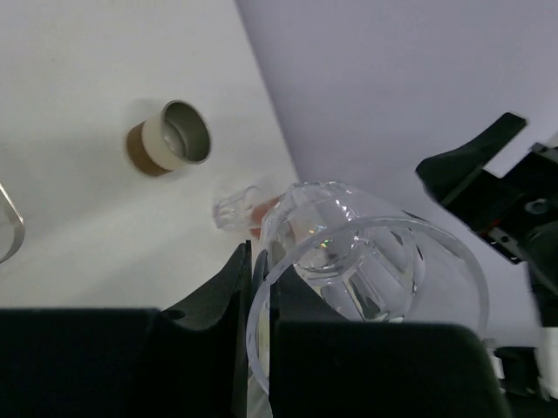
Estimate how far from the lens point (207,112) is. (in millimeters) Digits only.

570

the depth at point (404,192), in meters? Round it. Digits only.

0.75

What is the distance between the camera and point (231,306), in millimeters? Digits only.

82

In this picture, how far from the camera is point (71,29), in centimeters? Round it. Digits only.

39

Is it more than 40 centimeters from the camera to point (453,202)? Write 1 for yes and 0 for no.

0

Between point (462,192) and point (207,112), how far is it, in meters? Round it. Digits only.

0.42

